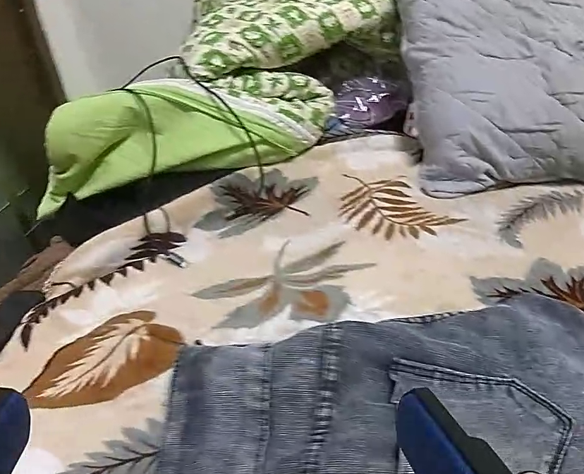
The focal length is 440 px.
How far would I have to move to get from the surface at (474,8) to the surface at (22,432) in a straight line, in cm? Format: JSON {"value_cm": 73.4}
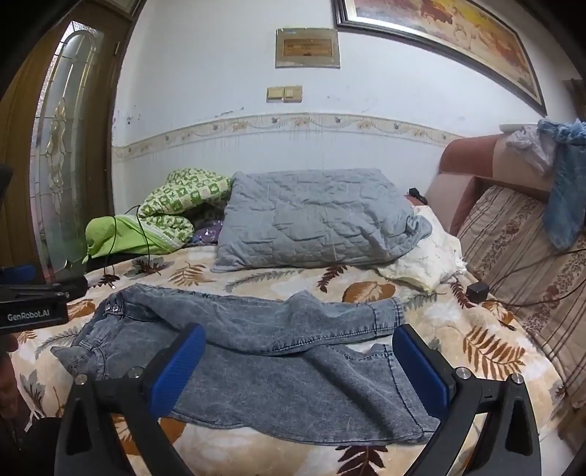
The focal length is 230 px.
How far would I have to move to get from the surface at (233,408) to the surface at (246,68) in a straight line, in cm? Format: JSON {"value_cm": 132.0}
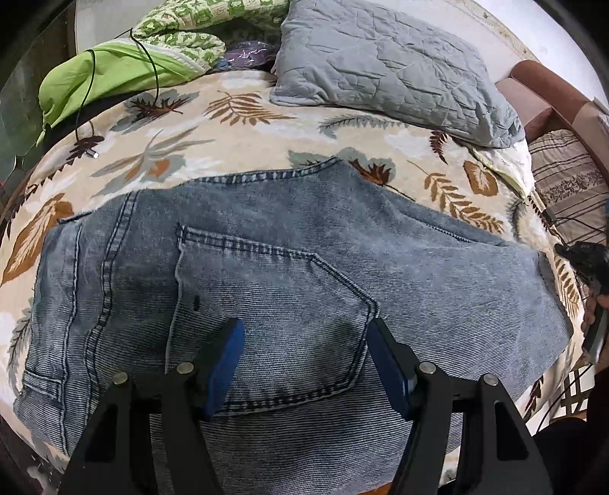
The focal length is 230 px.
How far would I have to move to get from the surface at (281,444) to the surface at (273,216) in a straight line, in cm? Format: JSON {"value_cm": 15.5}
